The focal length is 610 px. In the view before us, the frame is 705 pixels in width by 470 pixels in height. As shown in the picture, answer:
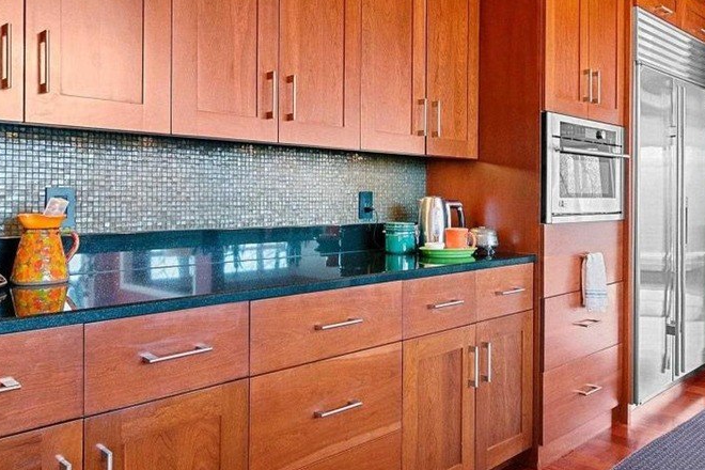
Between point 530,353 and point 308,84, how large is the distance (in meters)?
1.43

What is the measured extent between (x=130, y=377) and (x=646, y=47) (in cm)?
285

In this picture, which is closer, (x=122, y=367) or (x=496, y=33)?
(x=122, y=367)

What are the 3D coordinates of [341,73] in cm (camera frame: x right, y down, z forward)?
(-3, -58, 221)

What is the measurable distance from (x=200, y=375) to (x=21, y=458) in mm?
378

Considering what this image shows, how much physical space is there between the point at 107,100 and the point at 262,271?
0.75m

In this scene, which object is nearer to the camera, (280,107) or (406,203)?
(280,107)

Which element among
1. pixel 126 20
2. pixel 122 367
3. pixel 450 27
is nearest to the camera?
pixel 122 367

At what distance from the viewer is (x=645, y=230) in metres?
3.03

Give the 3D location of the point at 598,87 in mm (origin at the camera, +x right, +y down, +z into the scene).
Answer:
(1177, -707, 2756)

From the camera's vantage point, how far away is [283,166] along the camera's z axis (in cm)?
249

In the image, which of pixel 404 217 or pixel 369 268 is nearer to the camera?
pixel 369 268

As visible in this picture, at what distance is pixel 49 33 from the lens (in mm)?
1652

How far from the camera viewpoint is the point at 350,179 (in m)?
2.70

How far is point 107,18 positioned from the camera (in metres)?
1.74

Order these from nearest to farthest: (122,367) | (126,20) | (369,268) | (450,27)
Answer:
(122,367), (126,20), (369,268), (450,27)

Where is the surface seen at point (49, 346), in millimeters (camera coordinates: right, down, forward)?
(-606, 223, 1388)

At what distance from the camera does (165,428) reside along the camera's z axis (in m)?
1.56

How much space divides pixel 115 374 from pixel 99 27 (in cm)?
91

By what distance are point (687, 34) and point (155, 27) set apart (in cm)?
298

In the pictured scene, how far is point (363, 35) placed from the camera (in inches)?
89.4

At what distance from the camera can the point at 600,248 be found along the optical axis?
112 inches

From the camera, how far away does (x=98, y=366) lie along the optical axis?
1457mm
